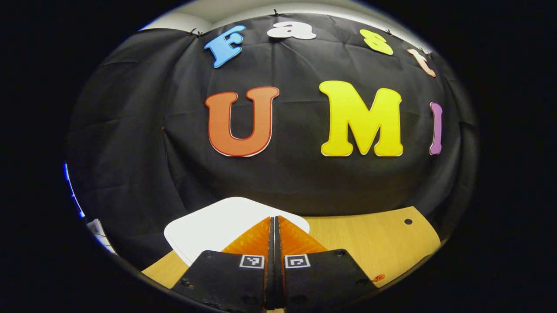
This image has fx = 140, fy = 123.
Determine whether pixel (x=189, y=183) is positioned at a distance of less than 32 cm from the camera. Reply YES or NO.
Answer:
NO
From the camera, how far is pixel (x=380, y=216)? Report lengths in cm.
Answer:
47.1 cm
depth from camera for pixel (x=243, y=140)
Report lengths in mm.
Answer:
495 mm
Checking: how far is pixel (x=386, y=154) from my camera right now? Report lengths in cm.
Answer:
38.6 cm
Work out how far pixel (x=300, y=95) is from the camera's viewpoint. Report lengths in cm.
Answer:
42.7 cm
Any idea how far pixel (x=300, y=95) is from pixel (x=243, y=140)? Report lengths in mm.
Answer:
273 mm
